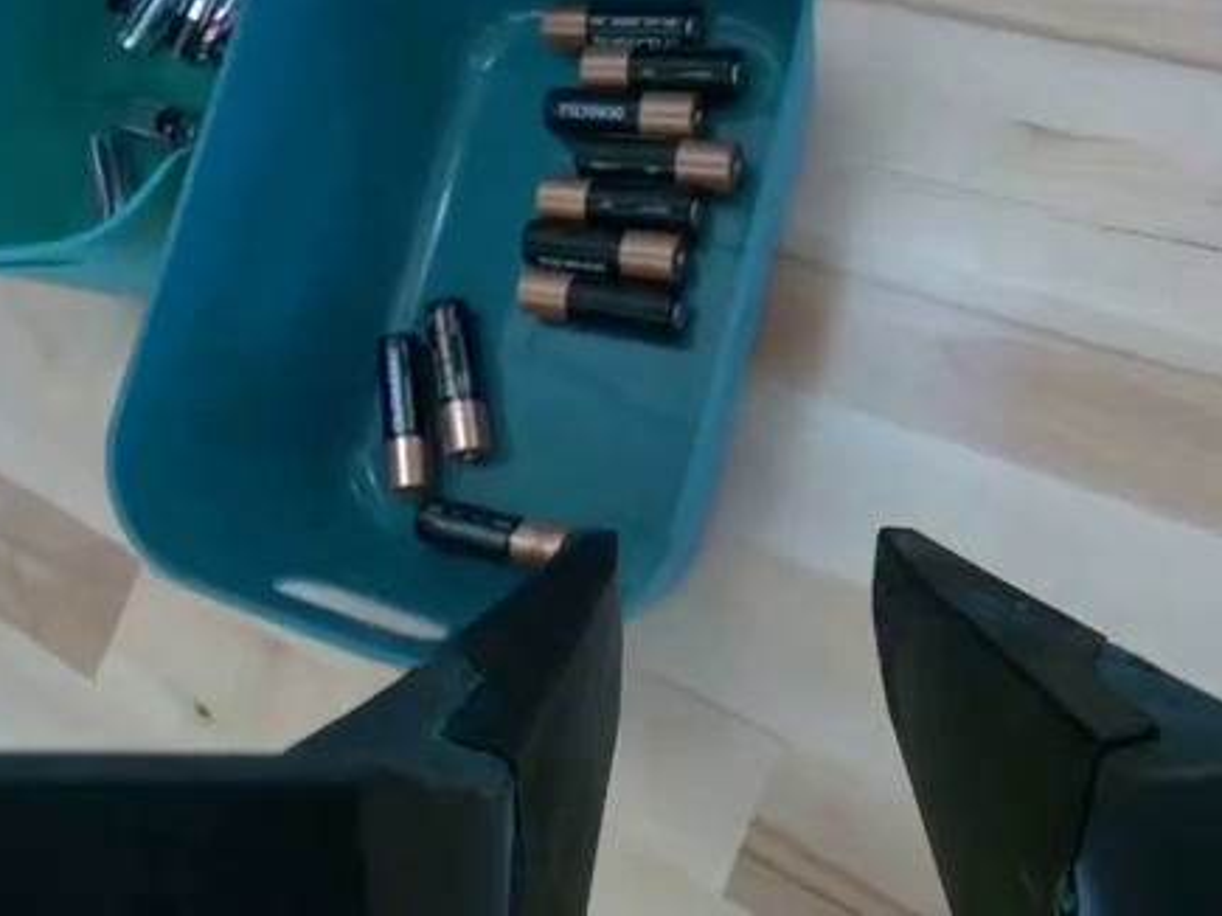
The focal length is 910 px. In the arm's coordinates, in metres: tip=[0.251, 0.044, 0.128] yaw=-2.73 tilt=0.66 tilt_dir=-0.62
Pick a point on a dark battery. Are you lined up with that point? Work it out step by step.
Dark battery: at (582, 113)
Going straight down, the gripper lands at: (893, 588)
Error right in the picture ≈ -0.079 m
Error up in the picture ≈ 0.137 m
Picture right, in the arm's axes = (cos(yaw), sin(yaw)) = (cos(-2.73), sin(-2.73)) = (-0.916, -0.400)
Picture up, in the arm's axes = (-sin(yaw), cos(yaw)) = (0.400, -0.916)
Move = error right · picture right + error up · picture up = -0.079 · (-0.916, -0.400) + 0.137 · (0.400, -0.916) = (0.127, -0.094) m
Goal = tip + move = (0.251, 0.044) + (0.127, -0.094) = (0.378, -0.050) m
Distance to move = √(0.127² + (-0.094)²) = 0.158 m
Lined up (within 0.02 m)? 0.158 ≥ 0.02, so no
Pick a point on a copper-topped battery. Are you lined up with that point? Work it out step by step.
Copper-topped battery: at (684, 161)
Going straight down, the gripper lands at: (893, 588)
Error right in the picture ≈ -0.048 m
Error up in the picture ≈ 0.117 m
Picture right, in the arm's axes = (cos(yaw), sin(yaw)) = (cos(-2.73), sin(-2.73)) = (-0.916, -0.400)
Picture up, in the arm's axes = (-sin(yaw), cos(yaw)) = (0.400, -0.916)
Move = error right · picture right + error up · picture up = -0.048 · (-0.916, -0.400) + 0.117 · (0.400, -0.916) = (0.091, -0.088) m
Goal = tip + move = (0.251, 0.044) + (0.091, -0.088) = (0.342, -0.044) m
Distance to move = √(0.091² + (-0.088)²) = 0.127 m
Lined up (within 0.02 m)? 0.127 ≥ 0.02, so no
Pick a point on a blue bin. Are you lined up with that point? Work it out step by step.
Blue bin: at (377, 147)
Going straight down, the gripper lands at: (893, 588)
Error right in the picture ≈ -0.143 m
Error up in the picture ≈ 0.132 m
Picture right, in the arm's axes = (cos(yaw), sin(yaw)) = (cos(-2.73), sin(-2.73)) = (-0.916, -0.400)
Picture up, in the arm's axes = (-sin(yaw), cos(yaw)) = (0.400, -0.916)
Move = error right · picture right + error up · picture up = -0.143 · (-0.916, -0.400) + 0.132 · (0.400, -0.916) = (0.184, -0.064) m
Goal = tip + move = (0.251, 0.044) + (0.184, -0.064) = (0.435, -0.020) m
Distance to move = √(0.184² + (-0.064)²) = 0.195 m
Lined up (within 0.02 m)? 0.195 ≥ 0.02, so no
